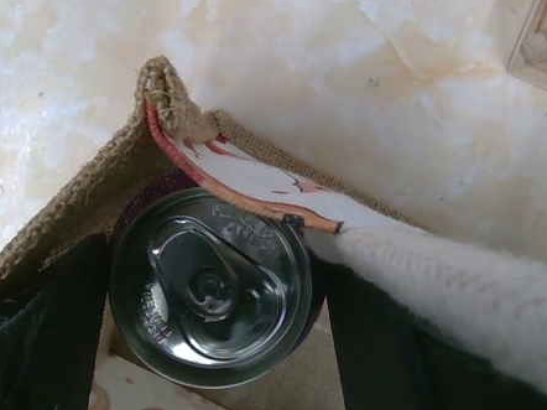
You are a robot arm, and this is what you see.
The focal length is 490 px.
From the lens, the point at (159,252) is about 4.9 inches away.
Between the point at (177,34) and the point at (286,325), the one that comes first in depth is the point at (286,325).
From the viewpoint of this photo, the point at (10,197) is 9.2 inches away.
